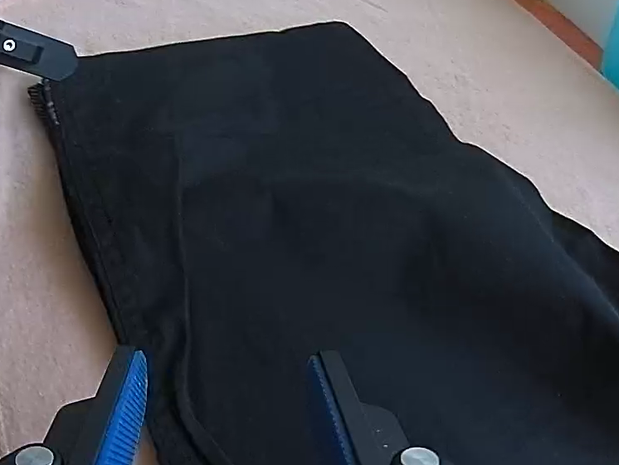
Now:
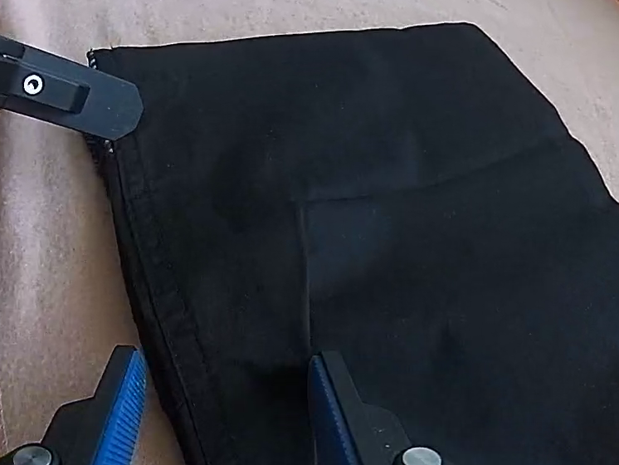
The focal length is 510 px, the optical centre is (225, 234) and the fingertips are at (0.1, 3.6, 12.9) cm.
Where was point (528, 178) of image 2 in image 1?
[376, 131]
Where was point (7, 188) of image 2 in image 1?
out of view
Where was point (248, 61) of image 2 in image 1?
[155, 61]
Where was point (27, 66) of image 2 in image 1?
[6, 34]
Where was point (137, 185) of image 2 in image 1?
[75, 147]
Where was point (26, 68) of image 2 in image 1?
[5, 36]
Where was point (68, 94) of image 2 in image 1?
[30, 51]
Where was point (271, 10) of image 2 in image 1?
[179, 24]
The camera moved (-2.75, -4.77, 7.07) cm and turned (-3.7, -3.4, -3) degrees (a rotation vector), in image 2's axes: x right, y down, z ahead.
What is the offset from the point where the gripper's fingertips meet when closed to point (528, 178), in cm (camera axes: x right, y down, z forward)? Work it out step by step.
Same point in image 1: (376, 131)
Lens distortion: too large to triangulate
Depth by eye ≈ 18.1 cm
Right of the camera ≈ 12.4 cm
Down from the camera ≈ -2.3 cm
From the fingertips = (right, down, depth) − fingertips = (12.4, -2.3, 18.1) − (0.1, 3.6, 12.9) = (12.3, -5.9, 5.2) cm
Between the fingers? no
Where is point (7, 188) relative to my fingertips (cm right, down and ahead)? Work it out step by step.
Same point in image 1: out of view, so can't triangulate
Depth by eye ≈ 16.8 cm
Right of the camera ≈ -7.7 cm
Down from the camera ≈ -1.6 cm
From the fingertips = (right, down, depth) − fingertips = (-7.7, -1.6, 16.8) − (0.1, 3.6, 12.9) = (-7.8, -5.2, 3.9) cm
Between the fingers? no
